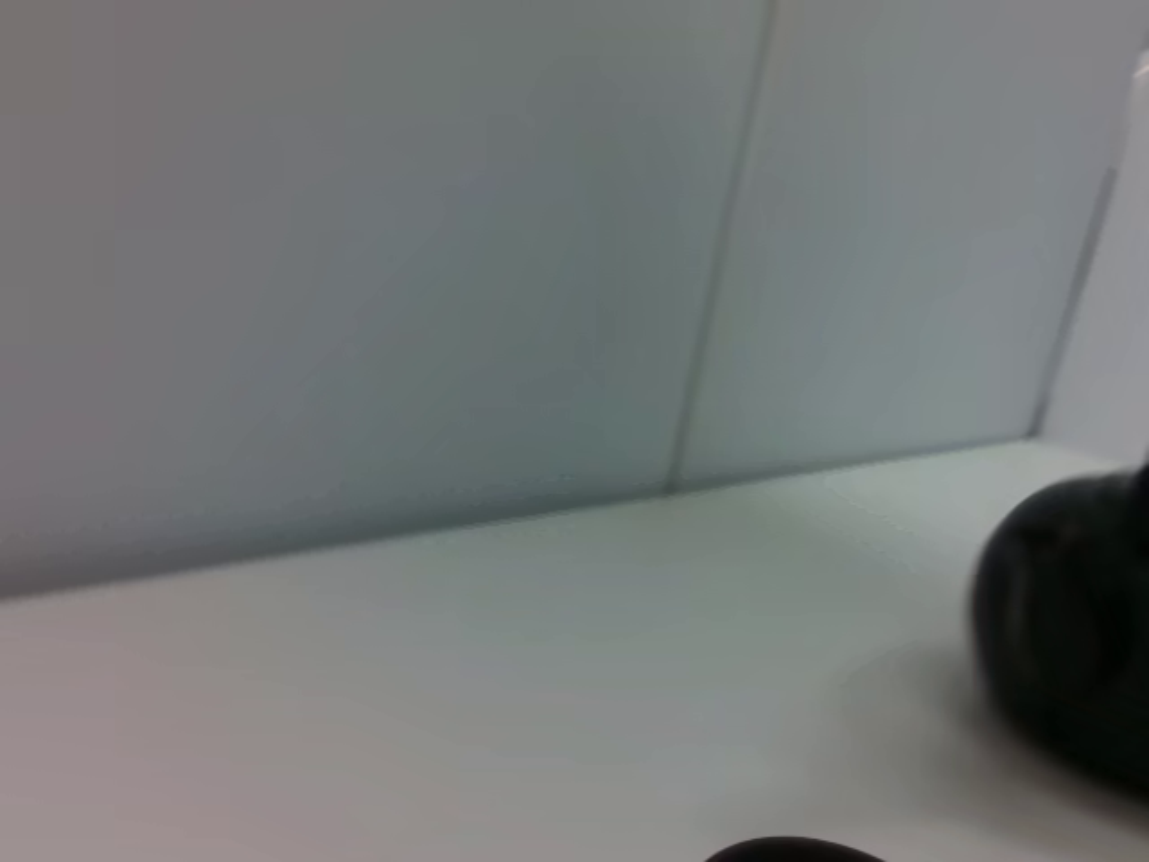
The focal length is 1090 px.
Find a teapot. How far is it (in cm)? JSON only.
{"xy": [1067, 627], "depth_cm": 33.8}
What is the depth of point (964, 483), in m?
0.69
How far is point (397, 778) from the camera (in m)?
0.30
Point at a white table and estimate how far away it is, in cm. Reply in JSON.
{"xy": [449, 701], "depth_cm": 34.7}
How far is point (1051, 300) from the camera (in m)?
0.80
